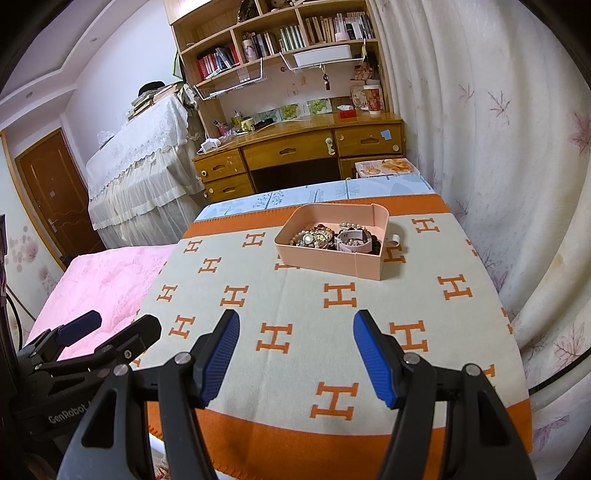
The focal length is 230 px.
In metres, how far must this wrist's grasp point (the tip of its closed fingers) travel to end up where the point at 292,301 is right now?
0.204

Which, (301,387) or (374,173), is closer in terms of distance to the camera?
(301,387)

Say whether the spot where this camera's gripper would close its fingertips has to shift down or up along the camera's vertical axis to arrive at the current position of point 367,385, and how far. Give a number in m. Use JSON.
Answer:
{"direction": "down", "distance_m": 0.109}

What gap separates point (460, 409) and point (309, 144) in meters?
1.151

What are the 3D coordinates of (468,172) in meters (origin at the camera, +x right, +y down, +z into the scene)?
(0.463, -0.220, 0.450)

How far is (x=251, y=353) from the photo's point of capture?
10.95 inches

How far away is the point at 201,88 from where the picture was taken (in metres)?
1.085

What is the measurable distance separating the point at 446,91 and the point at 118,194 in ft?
6.732

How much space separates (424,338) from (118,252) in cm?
132.9

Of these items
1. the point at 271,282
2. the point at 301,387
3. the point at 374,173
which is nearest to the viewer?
the point at 301,387

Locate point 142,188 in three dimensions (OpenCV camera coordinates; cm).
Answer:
(-107.4, -46.1, 126.0)

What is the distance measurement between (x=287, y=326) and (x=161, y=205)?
56.32 inches

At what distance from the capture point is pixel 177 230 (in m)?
1.450

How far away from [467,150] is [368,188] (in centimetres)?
31.0

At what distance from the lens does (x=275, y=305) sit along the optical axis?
33.2 centimetres

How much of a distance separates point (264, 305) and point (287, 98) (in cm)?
152.0

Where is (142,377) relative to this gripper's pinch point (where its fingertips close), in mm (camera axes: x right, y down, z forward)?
(-64, 14, -63)

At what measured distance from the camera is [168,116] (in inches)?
42.63

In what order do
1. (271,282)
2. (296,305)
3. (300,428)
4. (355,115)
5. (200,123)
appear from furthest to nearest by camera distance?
(200,123) → (355,115) → (271,282) → (296,305) → (300,428)

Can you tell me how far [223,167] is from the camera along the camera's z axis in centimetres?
119.0

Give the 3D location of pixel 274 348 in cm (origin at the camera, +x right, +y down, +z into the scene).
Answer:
(-2.8, 12.4, 27.7)

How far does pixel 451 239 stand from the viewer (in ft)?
1.092

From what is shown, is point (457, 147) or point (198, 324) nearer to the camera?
point (198, 324)

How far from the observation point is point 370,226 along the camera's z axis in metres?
0.410

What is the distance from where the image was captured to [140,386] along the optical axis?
0.202 feet

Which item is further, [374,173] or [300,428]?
[374,173]

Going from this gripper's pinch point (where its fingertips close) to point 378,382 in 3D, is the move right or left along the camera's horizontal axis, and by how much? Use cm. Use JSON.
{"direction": "right", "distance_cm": 3.2}
